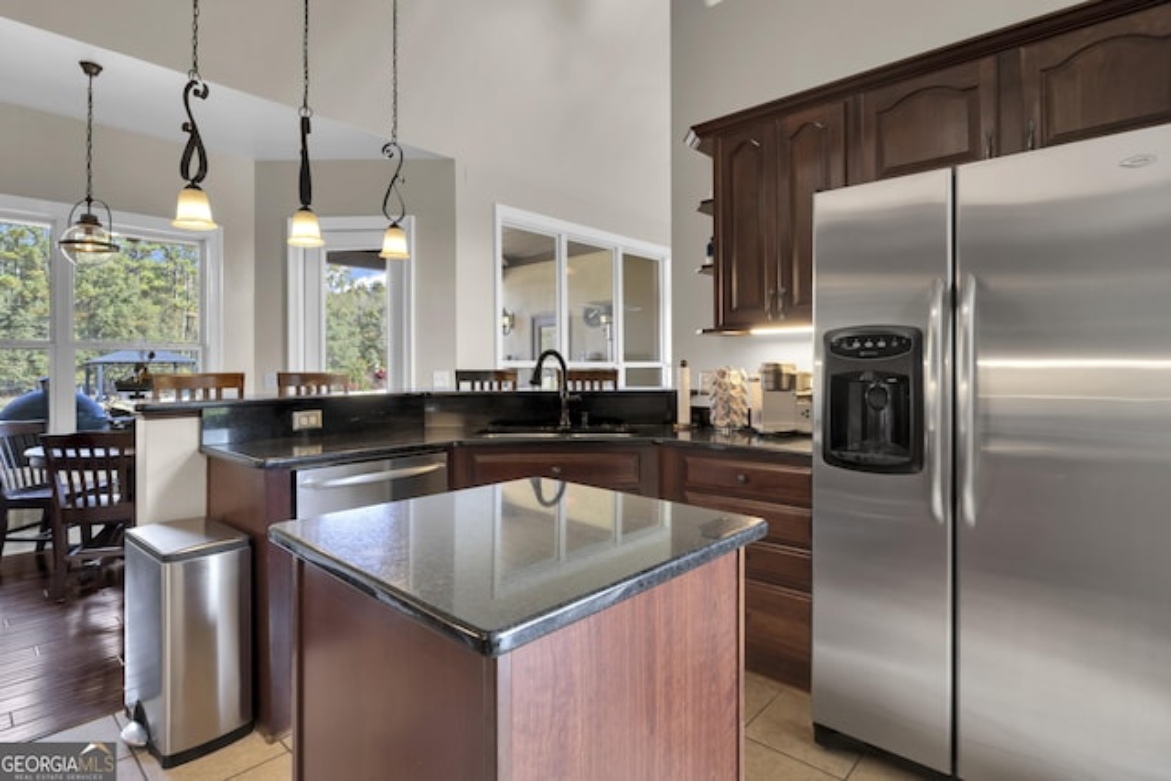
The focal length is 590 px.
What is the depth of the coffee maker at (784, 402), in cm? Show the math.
Edges: (780, 362), (780, 433)
Actual size ≈ 31.4 cm
Size in pixels = 433 - 362 = 71 px
Distance = focal length · actual size / size in pixels = 590 · 31.4 / 71 = 260.9 cm
